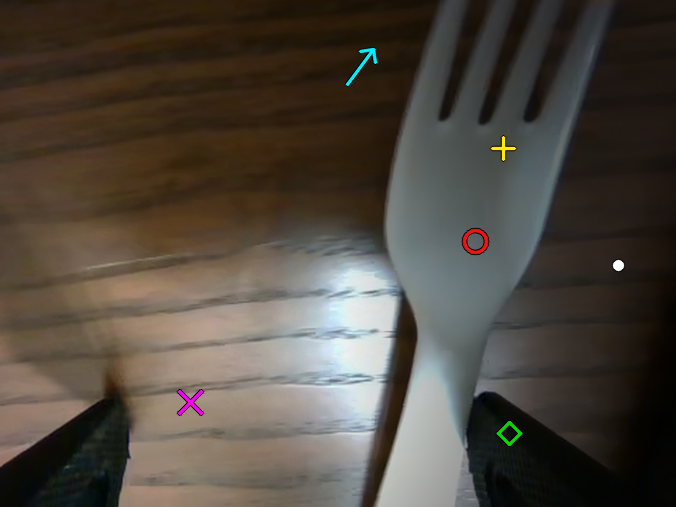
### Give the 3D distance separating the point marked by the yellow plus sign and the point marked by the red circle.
0.017 m

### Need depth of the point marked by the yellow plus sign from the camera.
0.076 m

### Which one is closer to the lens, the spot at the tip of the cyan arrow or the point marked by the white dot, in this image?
the spot at the tip of the cyan arrow

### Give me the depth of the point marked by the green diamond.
0.078 m

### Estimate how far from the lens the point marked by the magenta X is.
0.098 m

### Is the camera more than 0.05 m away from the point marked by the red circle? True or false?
true

